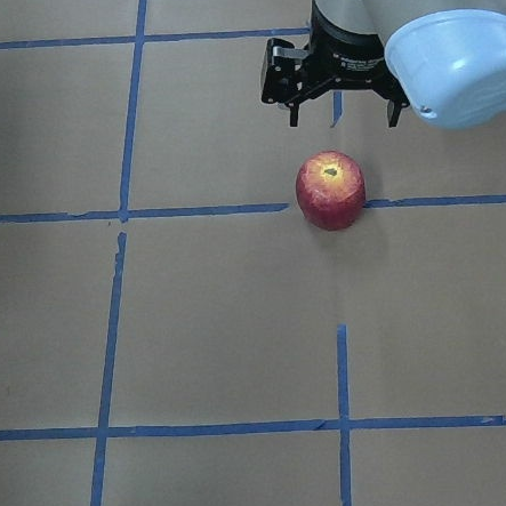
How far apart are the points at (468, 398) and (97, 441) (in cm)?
37.1
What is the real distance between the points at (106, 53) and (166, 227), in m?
0.26
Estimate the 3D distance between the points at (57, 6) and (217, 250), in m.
0.41
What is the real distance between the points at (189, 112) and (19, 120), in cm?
20.2
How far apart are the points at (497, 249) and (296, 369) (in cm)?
24.9
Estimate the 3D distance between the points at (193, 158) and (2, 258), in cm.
23.6
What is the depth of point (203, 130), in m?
0.94
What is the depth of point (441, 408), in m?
0.79
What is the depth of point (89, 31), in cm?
100.0
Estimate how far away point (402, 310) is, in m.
0.83
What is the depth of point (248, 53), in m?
0.98
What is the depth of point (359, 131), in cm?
91.8
